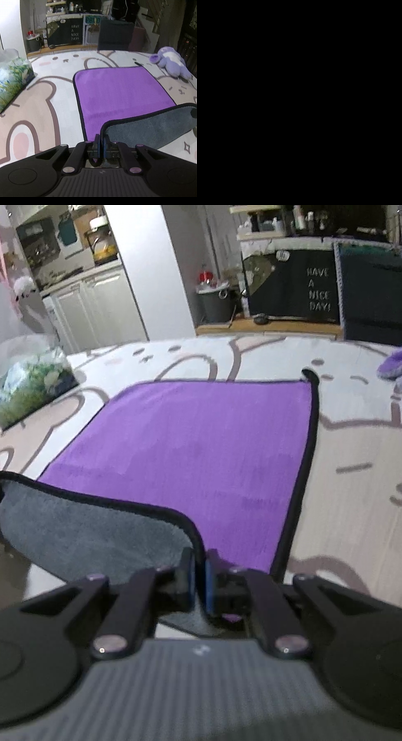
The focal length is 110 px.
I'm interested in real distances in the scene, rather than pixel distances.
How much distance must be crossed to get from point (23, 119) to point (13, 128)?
0.04 metres

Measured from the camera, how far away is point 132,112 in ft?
0.86

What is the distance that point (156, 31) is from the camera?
6.118 feet

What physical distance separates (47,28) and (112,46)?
1235mm

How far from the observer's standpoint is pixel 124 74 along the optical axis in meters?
0.38

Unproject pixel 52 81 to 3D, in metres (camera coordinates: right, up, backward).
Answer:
(-0.140, 0.054, -0.326)

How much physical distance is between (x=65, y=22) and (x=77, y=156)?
2030 millimetres

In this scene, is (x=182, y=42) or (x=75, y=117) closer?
(x=75, y=117)

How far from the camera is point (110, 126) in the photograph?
16.1cm

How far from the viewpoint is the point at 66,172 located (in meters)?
0.05

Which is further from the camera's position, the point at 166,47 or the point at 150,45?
the point at 150,45

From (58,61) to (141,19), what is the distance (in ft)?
6.70

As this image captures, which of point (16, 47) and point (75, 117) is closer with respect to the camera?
point (75, 117)

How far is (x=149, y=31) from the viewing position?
1840 mm

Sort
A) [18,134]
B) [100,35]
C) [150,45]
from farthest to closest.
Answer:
[150,45]
[100,35]
[18,134]

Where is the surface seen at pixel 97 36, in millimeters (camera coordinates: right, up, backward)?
(-27, 1095, -1770)

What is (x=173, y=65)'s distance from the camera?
0.41 meters

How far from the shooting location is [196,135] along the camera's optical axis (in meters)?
0.23

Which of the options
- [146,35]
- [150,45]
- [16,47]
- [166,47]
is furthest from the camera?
[150,45]

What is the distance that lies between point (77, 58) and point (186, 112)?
1.388 feet

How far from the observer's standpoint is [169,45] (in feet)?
7.69

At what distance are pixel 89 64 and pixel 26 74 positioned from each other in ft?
0.74

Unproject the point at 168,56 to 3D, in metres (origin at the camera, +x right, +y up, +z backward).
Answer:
(0.343, 0.218, -0.459)
